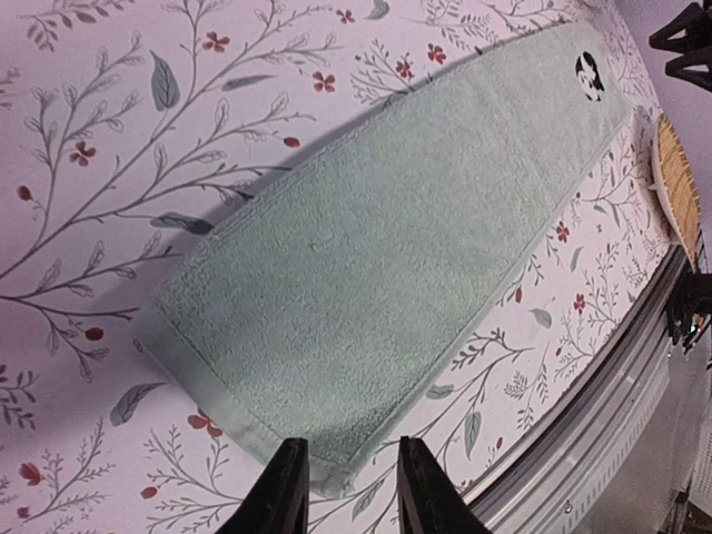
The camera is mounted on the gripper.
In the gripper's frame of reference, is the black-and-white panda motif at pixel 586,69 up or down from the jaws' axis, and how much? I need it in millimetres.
137mm up
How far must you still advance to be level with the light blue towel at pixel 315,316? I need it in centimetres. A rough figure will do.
about 8cm
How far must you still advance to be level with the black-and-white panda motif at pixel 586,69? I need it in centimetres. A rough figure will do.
about 32cm
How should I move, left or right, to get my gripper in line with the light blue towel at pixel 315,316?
left
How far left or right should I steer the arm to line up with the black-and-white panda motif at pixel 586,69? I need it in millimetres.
252mm right
